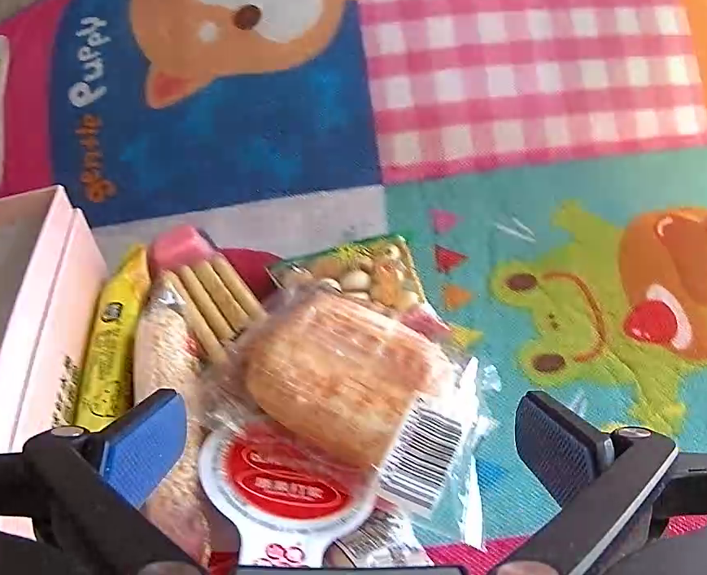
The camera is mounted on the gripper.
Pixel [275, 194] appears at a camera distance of 0.330 metres.
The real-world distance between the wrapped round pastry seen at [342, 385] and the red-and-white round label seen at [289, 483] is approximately 0.037 metres.
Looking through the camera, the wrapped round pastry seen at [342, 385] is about 0.201 metres away.
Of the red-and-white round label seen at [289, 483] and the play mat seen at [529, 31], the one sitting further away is the play mat.
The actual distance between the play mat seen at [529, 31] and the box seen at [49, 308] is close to 0.283 metres.
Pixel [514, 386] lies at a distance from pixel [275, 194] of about 0.167 metres.
